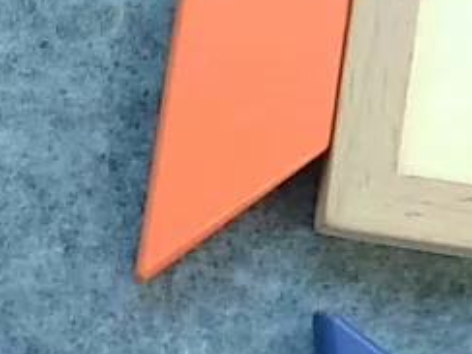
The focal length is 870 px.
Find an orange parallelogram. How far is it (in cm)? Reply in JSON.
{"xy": [250, 95], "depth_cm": 12.5}
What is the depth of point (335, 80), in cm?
12.5
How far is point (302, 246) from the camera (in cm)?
13.2
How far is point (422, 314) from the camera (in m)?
0.131
